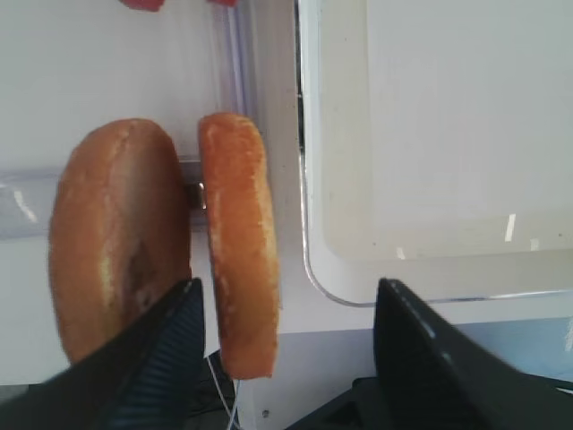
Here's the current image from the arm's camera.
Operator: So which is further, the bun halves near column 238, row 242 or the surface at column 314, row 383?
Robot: The surface at column 314, row 383, by depth.
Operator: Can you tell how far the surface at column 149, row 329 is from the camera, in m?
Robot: Looks like 0.09 m.
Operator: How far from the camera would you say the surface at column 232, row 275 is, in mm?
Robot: 116 mm or so.
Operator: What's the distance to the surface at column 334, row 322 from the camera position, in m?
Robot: Close to 0.24 m.
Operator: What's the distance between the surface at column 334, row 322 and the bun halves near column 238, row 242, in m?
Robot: My estimate is 0.15 m.
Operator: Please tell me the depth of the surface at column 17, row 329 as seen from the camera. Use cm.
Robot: Maybe 24 cm.
